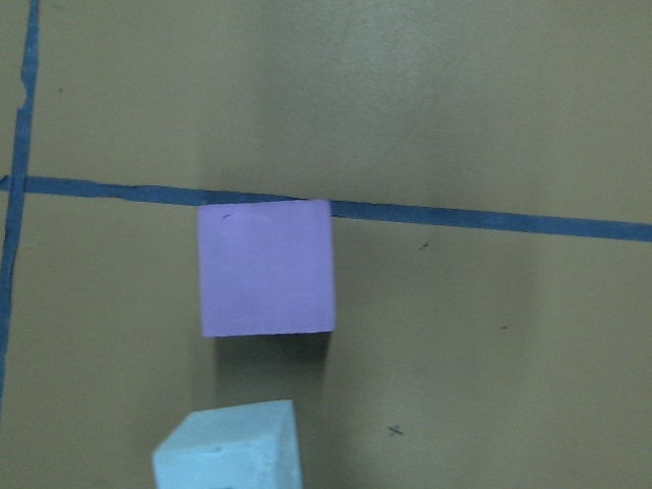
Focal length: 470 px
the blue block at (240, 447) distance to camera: 20 centimeters
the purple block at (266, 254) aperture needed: 6 centimeters
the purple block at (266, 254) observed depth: 21 centimeters
